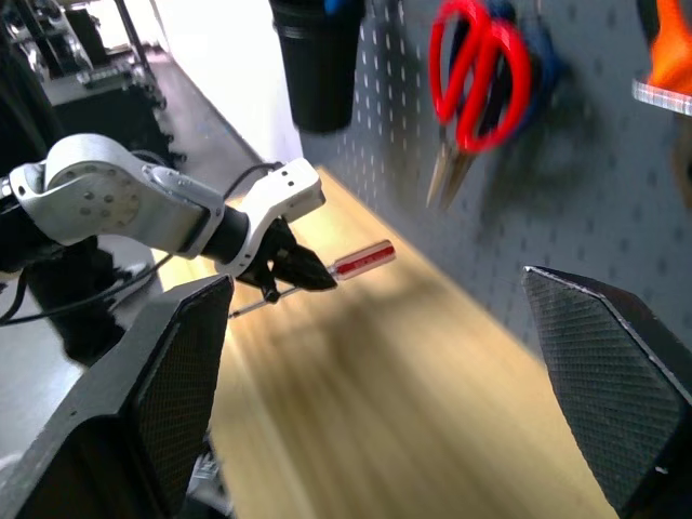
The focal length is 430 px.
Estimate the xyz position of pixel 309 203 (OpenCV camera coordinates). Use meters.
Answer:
(-0.026, -0.049, 0.393)

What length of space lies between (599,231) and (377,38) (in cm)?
27.4

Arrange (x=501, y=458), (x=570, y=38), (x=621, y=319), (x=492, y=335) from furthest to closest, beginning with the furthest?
1. (x=492, y=335)
2. (x=501, y=458)
3. (x=570, y=38)
4. (x=621, y=319)

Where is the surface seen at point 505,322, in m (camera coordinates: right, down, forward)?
(0.173, 0.068, 0.433)

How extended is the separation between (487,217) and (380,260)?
117 mm

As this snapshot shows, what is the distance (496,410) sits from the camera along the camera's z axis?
35.4 centimetres

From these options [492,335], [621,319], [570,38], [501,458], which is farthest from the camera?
[492,335]

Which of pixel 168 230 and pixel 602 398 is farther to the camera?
pixel 168 230

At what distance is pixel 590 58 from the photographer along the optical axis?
23.7 centimetres

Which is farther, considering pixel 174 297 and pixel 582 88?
pixel 582 88

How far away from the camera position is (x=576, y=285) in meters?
0.082

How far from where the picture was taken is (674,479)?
6.1 cm

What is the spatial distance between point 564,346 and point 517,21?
252mm

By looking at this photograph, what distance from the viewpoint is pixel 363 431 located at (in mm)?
358

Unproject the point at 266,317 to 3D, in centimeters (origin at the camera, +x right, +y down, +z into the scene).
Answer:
(-7.9, 6.8, 47.1)

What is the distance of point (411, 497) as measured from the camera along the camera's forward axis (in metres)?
0.314

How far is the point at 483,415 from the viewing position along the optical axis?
1.156ft

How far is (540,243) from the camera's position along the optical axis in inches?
13.39

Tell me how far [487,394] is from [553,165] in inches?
7.81

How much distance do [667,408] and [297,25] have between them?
14.49 inches

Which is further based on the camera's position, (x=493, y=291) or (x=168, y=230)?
(x=493, y=291)

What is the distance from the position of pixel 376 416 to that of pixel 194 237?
21.8cm

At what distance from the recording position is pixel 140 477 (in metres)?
0.063
